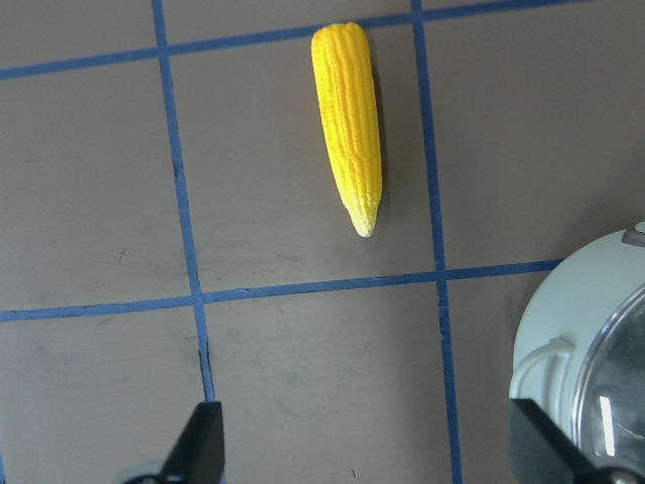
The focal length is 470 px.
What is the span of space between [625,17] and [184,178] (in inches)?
16.90

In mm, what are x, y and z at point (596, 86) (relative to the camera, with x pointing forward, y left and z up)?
(421, -244, 141)

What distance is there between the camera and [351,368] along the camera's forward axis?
0.462 m

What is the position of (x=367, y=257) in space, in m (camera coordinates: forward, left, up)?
(0.450, -0.039, -0.016)

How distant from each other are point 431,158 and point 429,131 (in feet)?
0.083

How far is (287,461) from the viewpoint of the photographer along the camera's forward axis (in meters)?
0.476

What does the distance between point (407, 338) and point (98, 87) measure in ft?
1.262

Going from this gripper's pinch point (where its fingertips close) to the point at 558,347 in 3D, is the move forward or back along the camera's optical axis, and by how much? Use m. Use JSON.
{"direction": "forward", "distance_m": 0.172}

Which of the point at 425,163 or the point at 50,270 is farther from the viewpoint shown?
the point at 50,270

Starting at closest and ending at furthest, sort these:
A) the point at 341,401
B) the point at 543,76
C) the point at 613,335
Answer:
the point at 613,335 < the point at 543,76 < the point at 341,401

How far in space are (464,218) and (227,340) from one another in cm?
26.0

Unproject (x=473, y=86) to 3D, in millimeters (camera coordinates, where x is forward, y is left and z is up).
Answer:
(428, -134, 142)

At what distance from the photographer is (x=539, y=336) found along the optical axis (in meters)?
0.371

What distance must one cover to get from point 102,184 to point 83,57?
121 mm

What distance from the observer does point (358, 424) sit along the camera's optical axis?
467 millimetres

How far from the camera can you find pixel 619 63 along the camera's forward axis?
418 mm

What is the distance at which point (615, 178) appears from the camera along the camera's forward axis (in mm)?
429

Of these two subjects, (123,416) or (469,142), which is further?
(123,416)

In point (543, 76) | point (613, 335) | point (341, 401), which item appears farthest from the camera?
point (341, 401)

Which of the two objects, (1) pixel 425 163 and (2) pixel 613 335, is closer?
(2) pixel 613 335

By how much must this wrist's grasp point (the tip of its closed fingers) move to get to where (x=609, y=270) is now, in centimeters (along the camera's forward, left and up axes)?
(18.5, -19.8, 3.7)

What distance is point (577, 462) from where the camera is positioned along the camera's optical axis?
11.0 centimetres

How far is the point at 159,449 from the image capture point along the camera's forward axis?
18.99 inches

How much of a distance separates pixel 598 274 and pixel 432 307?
148 millimetres

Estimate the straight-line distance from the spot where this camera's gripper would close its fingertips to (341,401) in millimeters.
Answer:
322

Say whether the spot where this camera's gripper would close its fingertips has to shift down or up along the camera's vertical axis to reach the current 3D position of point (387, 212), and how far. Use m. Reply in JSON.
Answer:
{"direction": "up", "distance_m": 0.086}

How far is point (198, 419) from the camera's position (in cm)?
13.3
